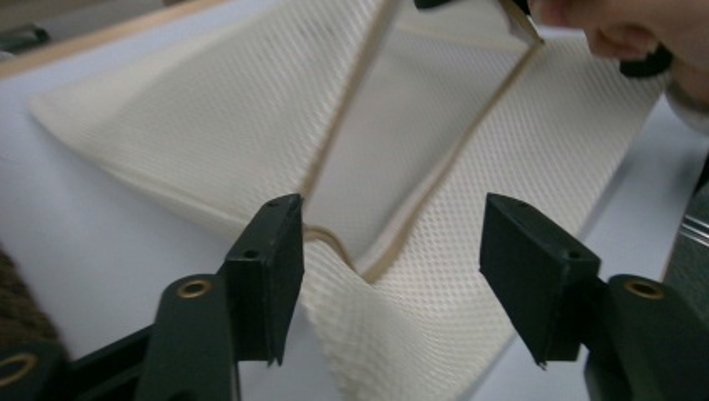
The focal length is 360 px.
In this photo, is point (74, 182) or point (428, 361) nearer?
point (428, 361)

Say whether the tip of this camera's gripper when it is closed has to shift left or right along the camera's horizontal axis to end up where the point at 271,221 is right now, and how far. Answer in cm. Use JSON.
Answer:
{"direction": "left", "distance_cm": 2.9}

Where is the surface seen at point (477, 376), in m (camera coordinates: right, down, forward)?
(0.052, 0.075, 0.153)

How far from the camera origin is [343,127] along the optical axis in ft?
0.869

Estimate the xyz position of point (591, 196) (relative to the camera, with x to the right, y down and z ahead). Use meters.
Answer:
(0.142, -0.003, 0.217)

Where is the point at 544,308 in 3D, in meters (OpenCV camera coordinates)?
(0.039, 0.022, 0.075)

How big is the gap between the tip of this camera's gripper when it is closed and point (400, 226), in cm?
9.4

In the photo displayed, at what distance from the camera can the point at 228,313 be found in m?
0.062

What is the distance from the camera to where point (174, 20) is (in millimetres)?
387

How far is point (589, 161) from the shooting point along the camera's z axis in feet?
0.759

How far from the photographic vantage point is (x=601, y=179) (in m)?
0.223

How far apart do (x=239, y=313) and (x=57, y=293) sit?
175 mm

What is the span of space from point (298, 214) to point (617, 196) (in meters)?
0.215

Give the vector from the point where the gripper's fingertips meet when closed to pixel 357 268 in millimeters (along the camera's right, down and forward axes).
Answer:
(-8, 28, 76)

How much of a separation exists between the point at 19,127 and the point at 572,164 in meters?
0.393

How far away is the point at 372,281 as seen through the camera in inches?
7.23

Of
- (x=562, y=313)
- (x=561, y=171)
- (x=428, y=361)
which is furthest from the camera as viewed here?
(x=561, y=171)

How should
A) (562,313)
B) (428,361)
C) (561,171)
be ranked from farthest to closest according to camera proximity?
(561,171), (428,361), (562,313)

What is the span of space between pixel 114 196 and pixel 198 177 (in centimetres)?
5.3

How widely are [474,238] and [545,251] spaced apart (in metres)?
0.129

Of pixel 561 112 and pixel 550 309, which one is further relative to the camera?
pixel 561 112

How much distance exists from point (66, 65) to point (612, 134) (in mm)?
452

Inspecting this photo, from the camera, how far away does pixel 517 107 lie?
0.265 metres

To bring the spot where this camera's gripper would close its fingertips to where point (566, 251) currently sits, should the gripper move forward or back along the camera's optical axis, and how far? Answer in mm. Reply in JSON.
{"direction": "back", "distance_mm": 40}

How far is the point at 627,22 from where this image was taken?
17.0cm

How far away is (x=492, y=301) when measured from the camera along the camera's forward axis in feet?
0.582

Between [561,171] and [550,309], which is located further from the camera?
[561,171]
